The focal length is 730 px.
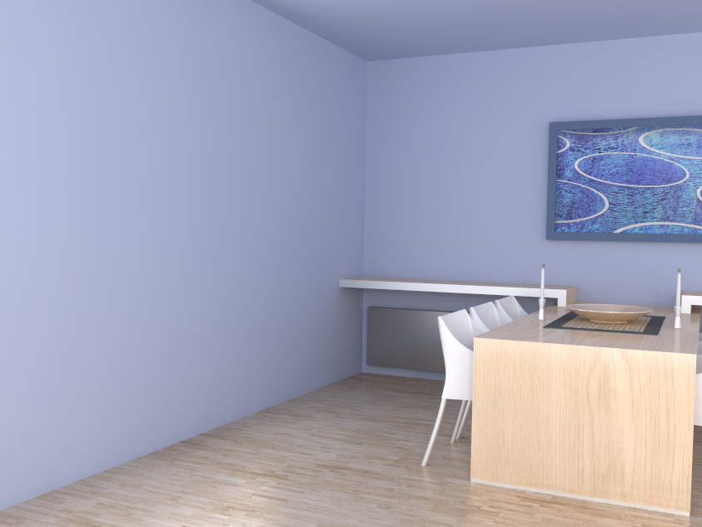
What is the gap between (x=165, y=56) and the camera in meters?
4.06

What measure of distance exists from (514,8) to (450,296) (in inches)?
92.1

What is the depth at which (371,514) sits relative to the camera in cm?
318

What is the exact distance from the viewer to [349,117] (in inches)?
239

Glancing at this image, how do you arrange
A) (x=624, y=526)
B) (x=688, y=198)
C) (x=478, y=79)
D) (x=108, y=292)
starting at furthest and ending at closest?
(x=478, y=79)
(x=688, y=198)
(x=108, y=292)
(x=624, y=526)

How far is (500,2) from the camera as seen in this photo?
466 centimetres

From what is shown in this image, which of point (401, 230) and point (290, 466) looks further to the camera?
point (401, 230)

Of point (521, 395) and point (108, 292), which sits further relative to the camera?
point (108, 292)

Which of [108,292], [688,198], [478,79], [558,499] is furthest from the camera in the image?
[478,79]

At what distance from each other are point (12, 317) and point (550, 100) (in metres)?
4.15

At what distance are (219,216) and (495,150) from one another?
8.04 ft

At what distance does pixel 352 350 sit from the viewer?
626 centimetres

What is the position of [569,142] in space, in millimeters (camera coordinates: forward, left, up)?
(5539, -1661, 917)

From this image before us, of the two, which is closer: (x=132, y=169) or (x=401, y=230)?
(x=132, y=169)

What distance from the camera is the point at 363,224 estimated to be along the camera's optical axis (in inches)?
251

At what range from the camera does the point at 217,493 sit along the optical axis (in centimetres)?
343

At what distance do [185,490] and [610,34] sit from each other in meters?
4.23

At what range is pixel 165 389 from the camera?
4134 millimetres

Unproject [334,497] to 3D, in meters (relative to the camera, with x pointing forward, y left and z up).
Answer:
(3.38, 0.07, -1.08)

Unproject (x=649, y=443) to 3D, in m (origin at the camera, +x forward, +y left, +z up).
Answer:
(3.23, -1.33, -0.81)

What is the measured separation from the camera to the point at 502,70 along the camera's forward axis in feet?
19.1

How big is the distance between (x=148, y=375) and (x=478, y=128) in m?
3.32

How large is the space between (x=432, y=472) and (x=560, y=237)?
2541 mm
